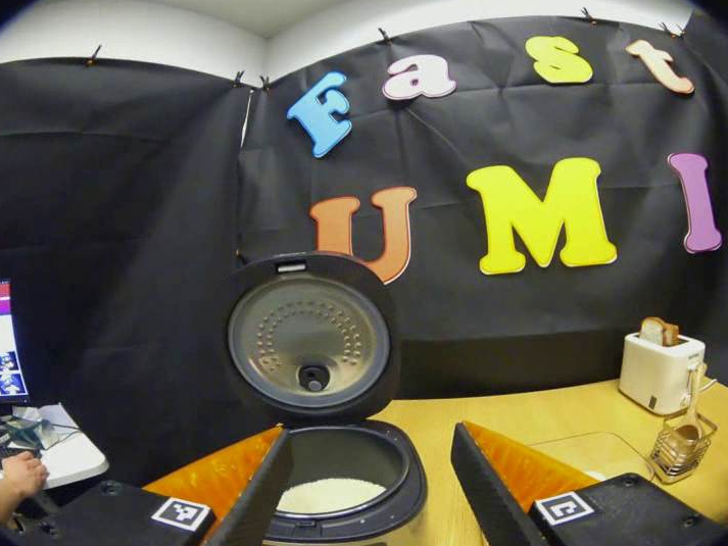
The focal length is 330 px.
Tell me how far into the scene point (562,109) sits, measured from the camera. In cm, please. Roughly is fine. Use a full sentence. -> Point (562,109) is at a depth of 62cm.
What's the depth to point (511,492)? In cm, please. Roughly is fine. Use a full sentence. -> The photo places point (511,492) at a depth of 7cm.
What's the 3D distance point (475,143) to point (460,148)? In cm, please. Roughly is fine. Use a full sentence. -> The vector from point (475,143) to point (460,148) has a length of 4cm.
